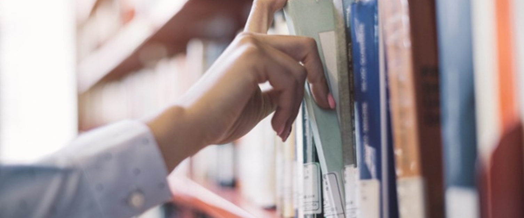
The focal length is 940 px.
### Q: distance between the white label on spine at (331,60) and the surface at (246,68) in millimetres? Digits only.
92

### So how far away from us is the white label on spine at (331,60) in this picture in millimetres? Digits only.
976

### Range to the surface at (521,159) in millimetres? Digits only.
741

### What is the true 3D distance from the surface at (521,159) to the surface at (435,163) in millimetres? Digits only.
92

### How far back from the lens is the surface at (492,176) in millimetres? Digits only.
744

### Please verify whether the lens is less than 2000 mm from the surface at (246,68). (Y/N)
Y

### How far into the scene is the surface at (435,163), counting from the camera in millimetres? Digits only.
814

